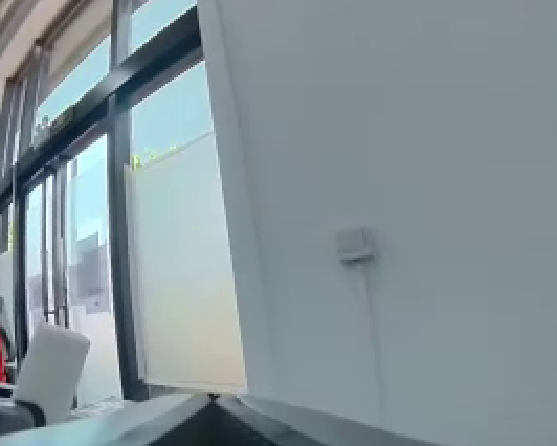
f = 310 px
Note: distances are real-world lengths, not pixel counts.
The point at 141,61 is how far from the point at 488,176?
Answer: 189.9 cm
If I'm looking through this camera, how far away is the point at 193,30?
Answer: 157.5 cm
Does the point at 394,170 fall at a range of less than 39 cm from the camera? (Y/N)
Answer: N
